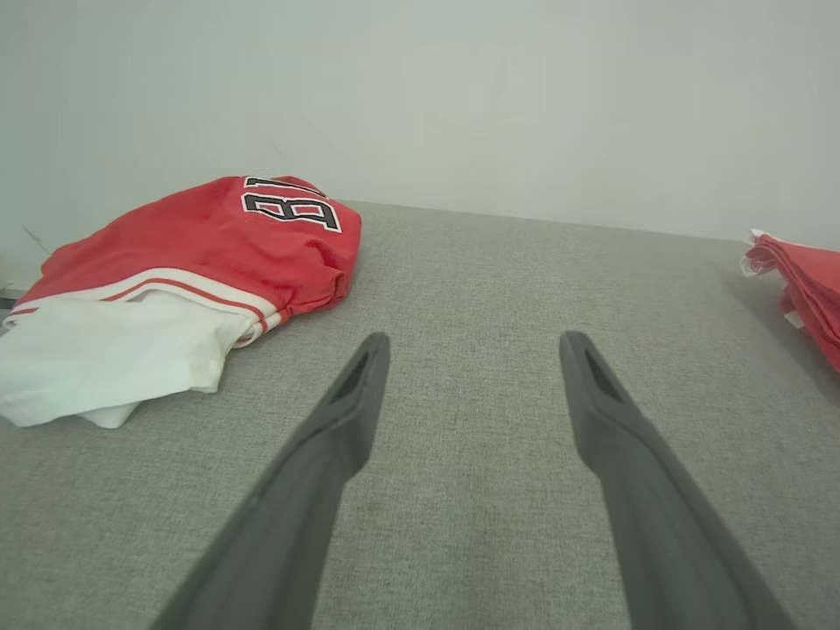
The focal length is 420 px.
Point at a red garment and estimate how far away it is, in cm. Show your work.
Pixel: (245, 243)
Opposite edges: (68, 244), (352, 269)
Size in the image = √((352 − 68)² + (269 − 244)²) = 285 px
Real size ≈ 19.3 cm
Distance = focal length × real size / size in the image = 420 × 19.3 / 285 = 28.4 cm
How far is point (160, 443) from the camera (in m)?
0.20
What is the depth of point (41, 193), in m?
0.66
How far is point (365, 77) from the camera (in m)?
0.56
